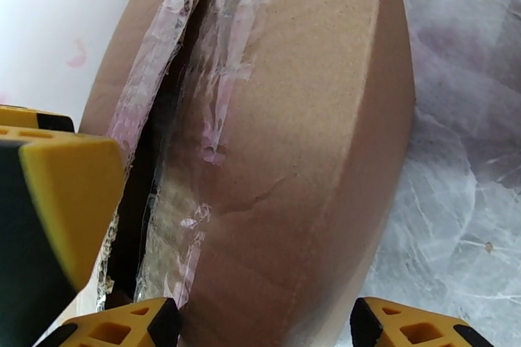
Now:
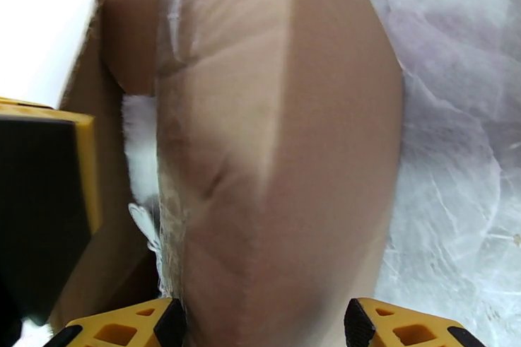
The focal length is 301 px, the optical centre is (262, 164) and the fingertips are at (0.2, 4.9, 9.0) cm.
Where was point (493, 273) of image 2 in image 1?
[464, 276]
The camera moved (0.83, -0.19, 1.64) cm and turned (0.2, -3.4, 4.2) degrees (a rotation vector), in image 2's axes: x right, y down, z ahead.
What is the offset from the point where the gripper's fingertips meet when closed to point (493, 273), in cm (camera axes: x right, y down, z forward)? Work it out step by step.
Same point in image 1: (464, 276)
Lens distortion: small
Corrected for the turn = (464, 276) rotated by (-0.2, 3.4, -4.2) degrees = (500, 266)
Shift in x = 500 - 493 = 7 px, too small to triangulate
Depth by eye: about 14.2 cm
Right of the camera: about 15.6 cm
Down from the camera: about 7.4 cm
Offset = (right, down, depth) - fingertips = (15.6, 7.4, 14.2) - (0.2, 4.9, 9.0) = (15.4, 2.5, 5.2) cm
Between the fingers? no
